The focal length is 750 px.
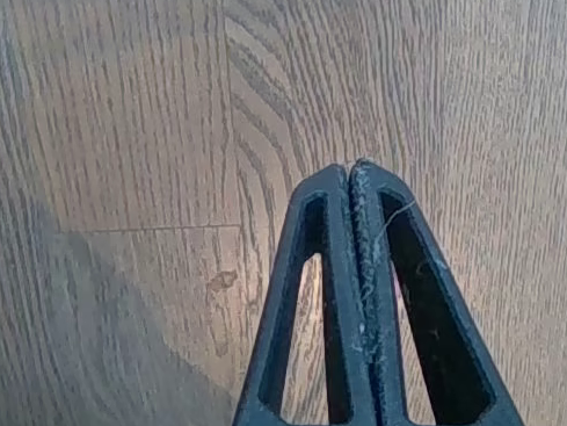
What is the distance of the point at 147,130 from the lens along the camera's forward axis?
1.488ft

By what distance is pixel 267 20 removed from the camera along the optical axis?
0.42 metres

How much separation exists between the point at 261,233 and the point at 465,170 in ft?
0.44

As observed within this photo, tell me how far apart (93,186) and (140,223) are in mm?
38

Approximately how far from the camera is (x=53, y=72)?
0.44 metres

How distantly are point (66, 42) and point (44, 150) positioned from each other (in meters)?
0.07

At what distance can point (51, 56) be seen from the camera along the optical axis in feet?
1.44

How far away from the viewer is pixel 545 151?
1.465ft

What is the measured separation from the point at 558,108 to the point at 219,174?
0.21 m

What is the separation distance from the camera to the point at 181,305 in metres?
0.50

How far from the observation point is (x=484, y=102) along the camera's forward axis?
43.7cm

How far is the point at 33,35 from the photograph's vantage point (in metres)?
0.43

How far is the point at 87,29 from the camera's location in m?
0.43

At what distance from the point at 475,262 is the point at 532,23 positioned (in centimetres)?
15.2

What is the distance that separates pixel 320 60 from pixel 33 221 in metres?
0.21

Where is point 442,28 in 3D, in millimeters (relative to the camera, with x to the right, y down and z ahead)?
(89, -104, 421)

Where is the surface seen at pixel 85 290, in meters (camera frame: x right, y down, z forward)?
(-0.133, 0.053, 0.499)

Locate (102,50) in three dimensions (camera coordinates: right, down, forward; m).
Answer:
(-0.106, -0.094, 0.435)
